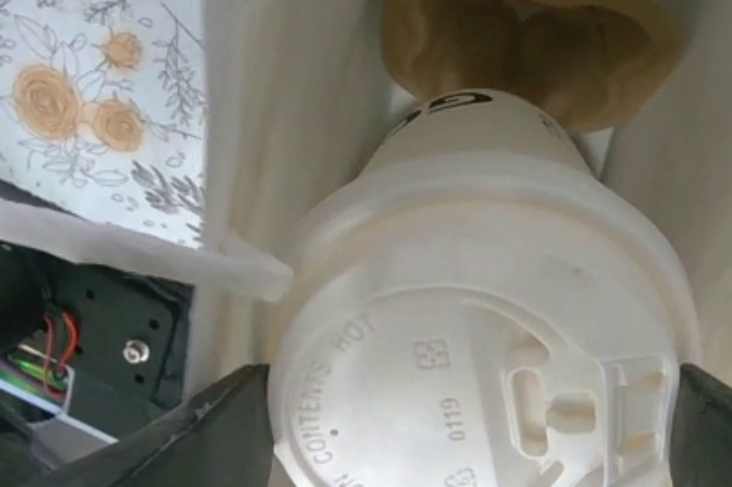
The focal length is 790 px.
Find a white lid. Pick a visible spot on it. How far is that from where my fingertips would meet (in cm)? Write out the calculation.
Where the fingertips would meet: pixel (470, 378), depth ≈ 14.9 cm
White lid: pixel (475, 368), depth ≈ 13.8 cm
Ahead = object depth − fingertip depth = 13.8 − 14.9 = -1.1 cm
Right of the fingertips ≈ 0.1 cm
Down from the fingertips ≈ -0.3 cm
Total distance = √(ahead² + right² + down²) = √((-1.1)² + 0.1² + (-0.3)²) = 1.1 cm
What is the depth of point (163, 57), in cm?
39.2
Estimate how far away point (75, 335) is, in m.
0.457
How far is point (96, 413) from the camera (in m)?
0.482
